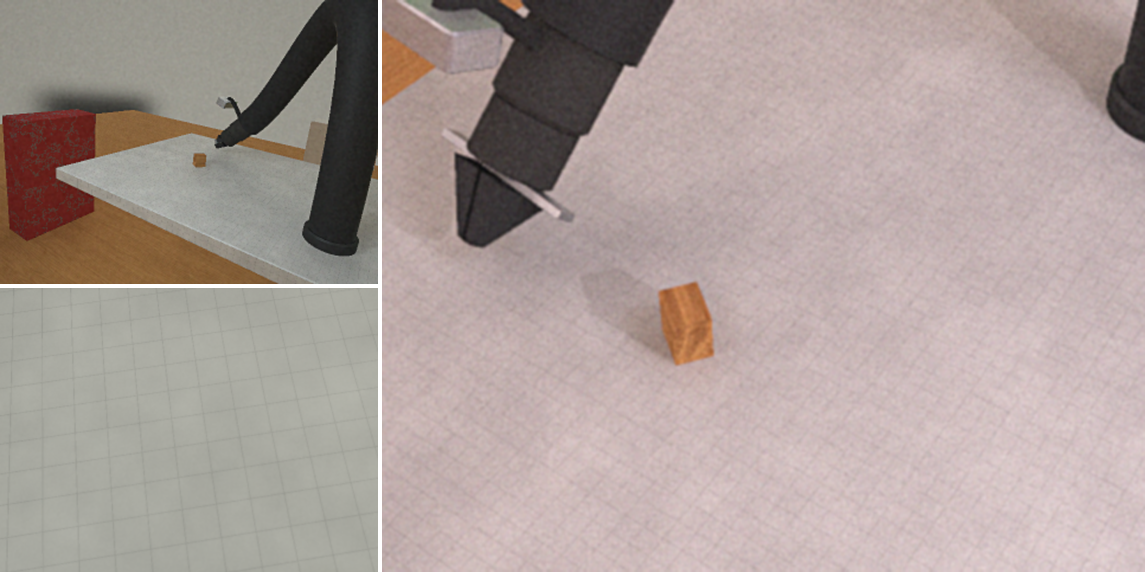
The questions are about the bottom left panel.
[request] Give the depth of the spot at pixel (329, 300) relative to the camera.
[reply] 19.8 cm.
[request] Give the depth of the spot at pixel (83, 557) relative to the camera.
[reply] 16.2 cm.
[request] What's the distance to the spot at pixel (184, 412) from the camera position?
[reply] 18.3 cm.
